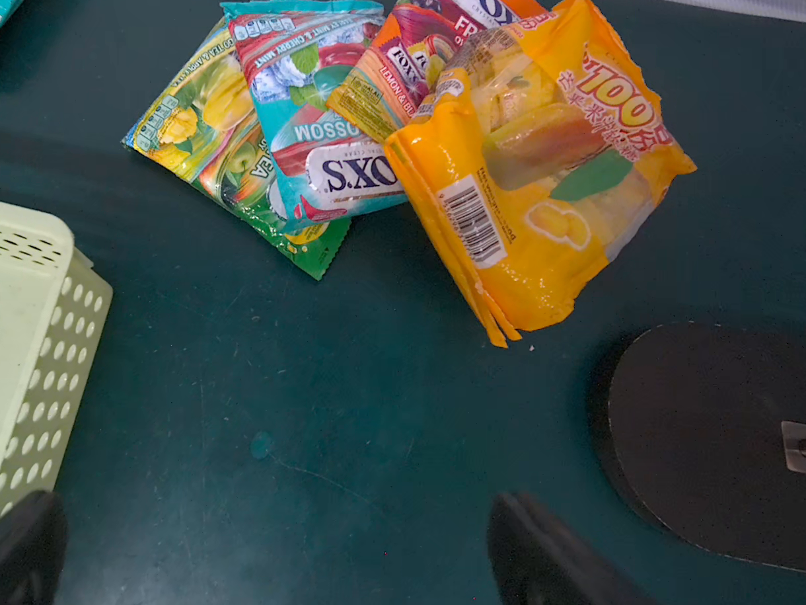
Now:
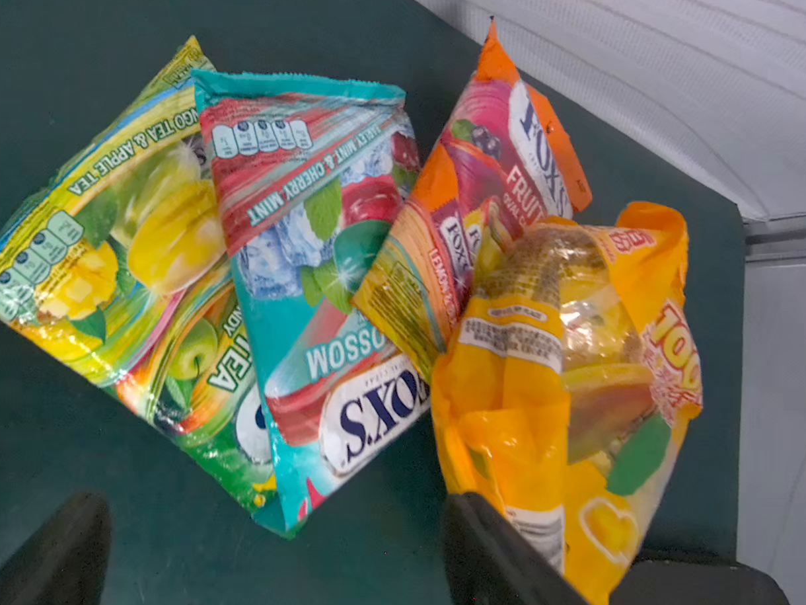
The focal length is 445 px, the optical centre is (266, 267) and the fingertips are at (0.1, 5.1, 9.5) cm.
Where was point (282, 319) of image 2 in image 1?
[277, 111]
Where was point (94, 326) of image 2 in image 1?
[186, 147]
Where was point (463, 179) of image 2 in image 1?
[404, 25]
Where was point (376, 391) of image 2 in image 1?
[355, 161]
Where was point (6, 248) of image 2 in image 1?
[145, 116]
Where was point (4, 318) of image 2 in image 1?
[144, 150]
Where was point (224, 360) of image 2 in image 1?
[260, 162]
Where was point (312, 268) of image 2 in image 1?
[297, 87]
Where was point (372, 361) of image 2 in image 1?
[348, 140]
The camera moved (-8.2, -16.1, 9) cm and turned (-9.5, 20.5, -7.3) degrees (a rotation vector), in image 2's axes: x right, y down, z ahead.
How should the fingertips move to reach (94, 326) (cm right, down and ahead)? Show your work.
In image 1: (186, 147)
Lens distortion: small
With the camera's turn undone = (186, 147) rotated by (9.5, -20.5, 7.3) degrees = (15, 15)
Disparity in y = 15 − 326 = -311 px
Pixels from centre = 15 − 267 = -252 px
Depth = (focal length × move down − pixels from centre × move ahead) ÷ disparity = (445 × (-16.1) − (-252) × 9) ÷ (-311) = (-7164.5 − (-2268)) ÷ (-311) = -4896.5 ÷ (-311) = 15.7 cm
Right of the camera = (x − centre x) × depth ÷ focal length = (94 − 266) × 15.7 ÷ 445 = -6.1 cm
Down from the camera = (y − centre y) × depth ÷ focal length = (326 − 267) × 15.7 ÷ 445 = 2.1 cm
From the fingertips = (right, down, depth) − fingertips = (-6.1, 2.1, 15.7) − (0.1, 5.1, 9.5) = (-6.2, -3.0, 6.2) cm
Between the fingers? no
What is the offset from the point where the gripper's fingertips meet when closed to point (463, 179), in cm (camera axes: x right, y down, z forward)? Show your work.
In image 1: (404, 25)
Lens distortion: small, but non-square pixels can throw off triangulation
Depth by eye ≈ 21.0 cm
Right of the camera ≈ 9.2 cm
Down from the camera ≈ -3.8 cm
From the fingertips = (right, down, depth) − fingertips = (9.2, -3.8, 21.0) − (0.1, 5.1, 9.5) = (9.1, -8.9, 11.5) cm
Between the fingers? no
